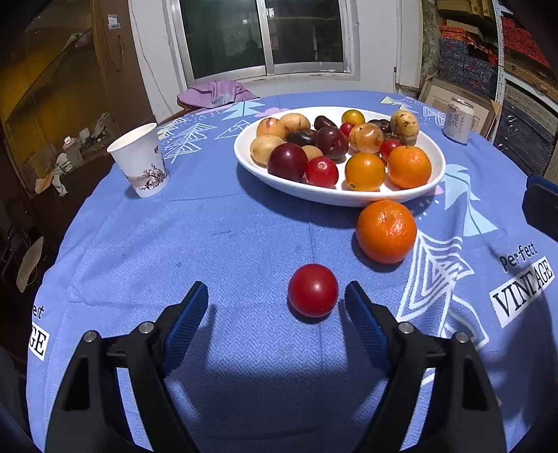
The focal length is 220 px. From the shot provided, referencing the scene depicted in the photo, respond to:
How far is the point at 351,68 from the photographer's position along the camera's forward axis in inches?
43.16

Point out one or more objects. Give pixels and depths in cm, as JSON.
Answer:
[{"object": "white plate", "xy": [334, 199], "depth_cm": 15.6}, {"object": "loose orange", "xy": [386, 231], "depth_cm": 12.6}, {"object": "paper cup", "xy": [139, 160], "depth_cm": 20.9}, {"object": "small red fruit", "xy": [313, 290], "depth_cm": 11.1}]

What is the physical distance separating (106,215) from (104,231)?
3.7cm

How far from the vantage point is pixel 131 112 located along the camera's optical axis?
850 mm

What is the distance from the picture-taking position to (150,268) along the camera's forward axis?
16.3 cm

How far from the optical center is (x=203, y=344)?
0.388 ft

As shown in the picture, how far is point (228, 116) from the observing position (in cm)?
43.5

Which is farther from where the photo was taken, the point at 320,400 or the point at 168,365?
the point at 320,400

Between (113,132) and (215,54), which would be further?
(215,54)

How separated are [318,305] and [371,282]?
0.168ft

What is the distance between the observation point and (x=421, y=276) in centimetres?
13.1

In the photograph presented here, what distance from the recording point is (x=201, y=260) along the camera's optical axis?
16.6 centimetres

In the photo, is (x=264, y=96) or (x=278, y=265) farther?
(x=264, y=96)

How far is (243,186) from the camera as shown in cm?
23.0

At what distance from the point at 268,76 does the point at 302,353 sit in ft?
4.804

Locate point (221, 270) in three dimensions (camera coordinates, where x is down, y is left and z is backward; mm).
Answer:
(31, 41, -158)

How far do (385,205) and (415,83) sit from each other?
1665 mm

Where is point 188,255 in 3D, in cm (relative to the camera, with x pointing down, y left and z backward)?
(2.2, 7.4, -17.1)
